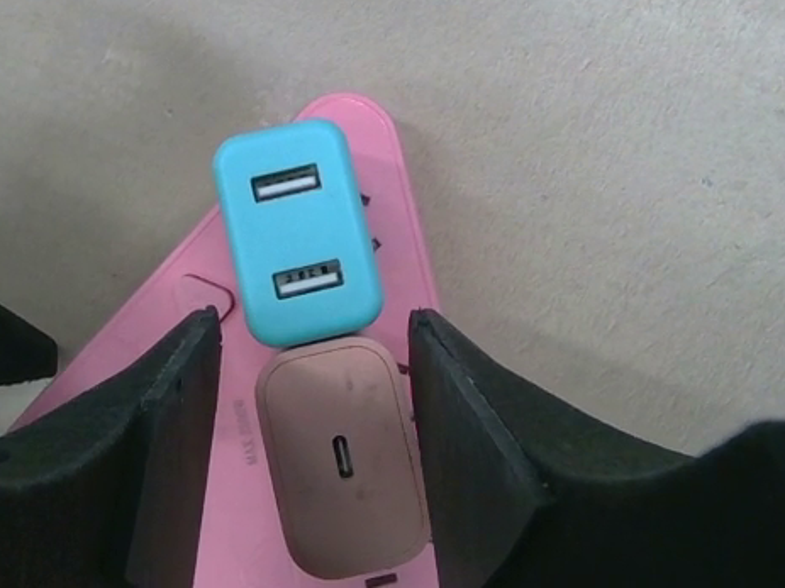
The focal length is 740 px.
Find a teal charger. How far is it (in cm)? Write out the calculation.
Pixel: (292, 210)
Opposite edges: (273, 127), (321, 340)
Span in pixels = √((321 − 273)² + (340 − 127)²) = 218 px
Real span ≈ 4.0 cm
Distance = focal length × real span ÷ span in pixels = 740 × 4.0 ÷ 218 = 13.6 cm
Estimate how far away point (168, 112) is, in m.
0.22
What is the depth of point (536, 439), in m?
0.08
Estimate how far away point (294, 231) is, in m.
0.13
